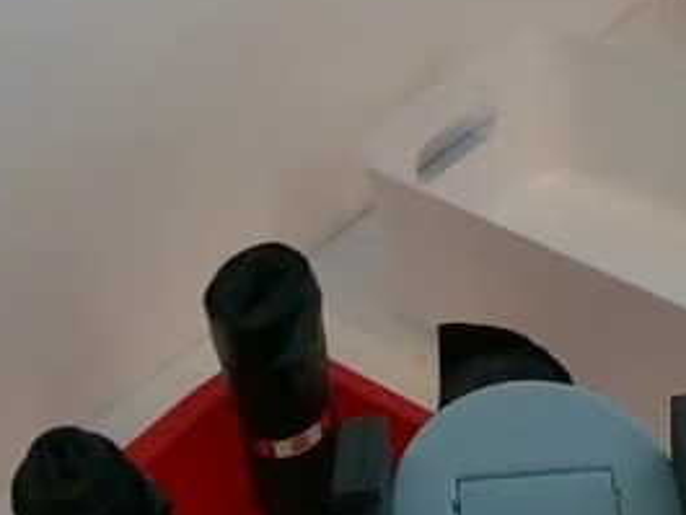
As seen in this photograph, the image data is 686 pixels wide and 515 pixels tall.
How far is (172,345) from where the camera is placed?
2.036ft

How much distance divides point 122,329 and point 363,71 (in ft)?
0.70

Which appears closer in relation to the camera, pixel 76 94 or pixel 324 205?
pixel 76 94

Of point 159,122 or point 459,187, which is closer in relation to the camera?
point 159,122

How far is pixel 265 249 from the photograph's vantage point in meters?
0.42

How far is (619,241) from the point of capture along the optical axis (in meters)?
0.65

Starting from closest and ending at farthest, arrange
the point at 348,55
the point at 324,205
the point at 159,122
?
the point at 159,122 < the point at 348,55 < the point at 324,205

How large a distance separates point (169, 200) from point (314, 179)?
115 mm

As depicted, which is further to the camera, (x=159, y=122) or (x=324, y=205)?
(x=324, y=205)

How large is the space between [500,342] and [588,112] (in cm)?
33.1

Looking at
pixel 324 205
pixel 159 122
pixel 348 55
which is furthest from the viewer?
pixel 324 205

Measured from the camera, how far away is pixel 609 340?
1.599 feet

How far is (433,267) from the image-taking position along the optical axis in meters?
0.56

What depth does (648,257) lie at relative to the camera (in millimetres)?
633

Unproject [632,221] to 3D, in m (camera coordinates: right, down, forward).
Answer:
(0.191, -0.023, 0.659)

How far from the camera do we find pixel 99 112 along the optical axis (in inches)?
20.21

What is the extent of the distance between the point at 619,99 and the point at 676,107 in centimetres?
4.0

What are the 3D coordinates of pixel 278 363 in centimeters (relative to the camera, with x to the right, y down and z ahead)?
(-2.3, 3.9, 40.3)

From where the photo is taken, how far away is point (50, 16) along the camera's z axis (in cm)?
47.1

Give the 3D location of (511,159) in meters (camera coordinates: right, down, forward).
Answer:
(0.113, -0.065, 0.675)

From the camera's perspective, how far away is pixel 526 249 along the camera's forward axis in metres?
0.49

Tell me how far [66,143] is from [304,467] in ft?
0.63

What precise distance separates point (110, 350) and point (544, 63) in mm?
316
